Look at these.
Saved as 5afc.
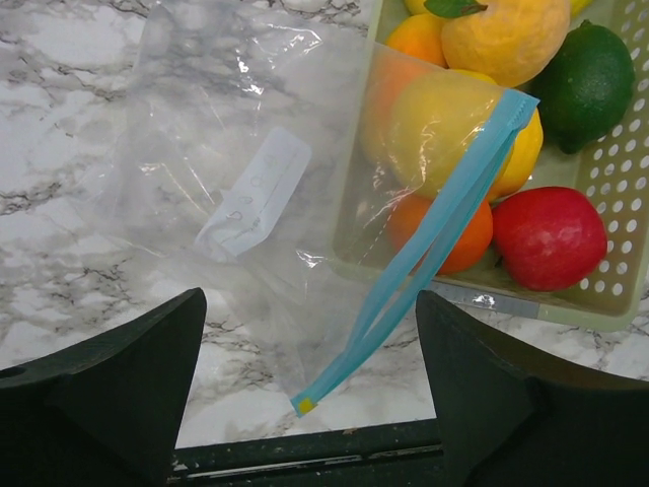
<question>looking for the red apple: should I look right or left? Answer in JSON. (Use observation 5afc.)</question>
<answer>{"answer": "right"}</answer>
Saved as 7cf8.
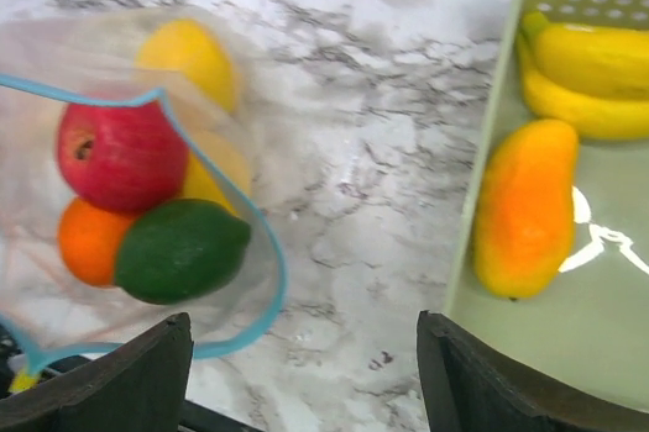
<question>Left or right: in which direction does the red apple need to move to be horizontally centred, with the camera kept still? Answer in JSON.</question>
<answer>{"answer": "right"}</answer>
